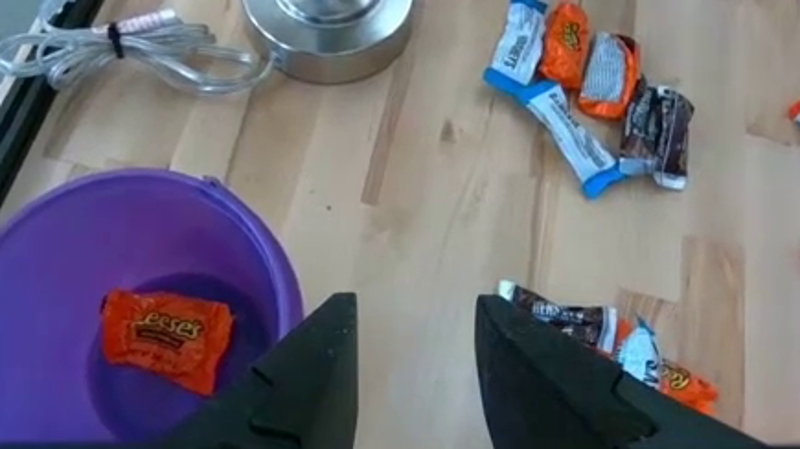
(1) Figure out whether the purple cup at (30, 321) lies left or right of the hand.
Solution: left
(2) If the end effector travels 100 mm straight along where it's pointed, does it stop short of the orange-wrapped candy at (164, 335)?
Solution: Yes
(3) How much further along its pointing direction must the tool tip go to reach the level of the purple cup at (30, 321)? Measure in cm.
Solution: 16.5
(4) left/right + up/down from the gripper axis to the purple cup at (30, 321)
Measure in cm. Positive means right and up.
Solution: -18.0, -9.7
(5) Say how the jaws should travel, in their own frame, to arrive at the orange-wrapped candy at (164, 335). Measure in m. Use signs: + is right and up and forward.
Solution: -0.129, -0.129, 0.206
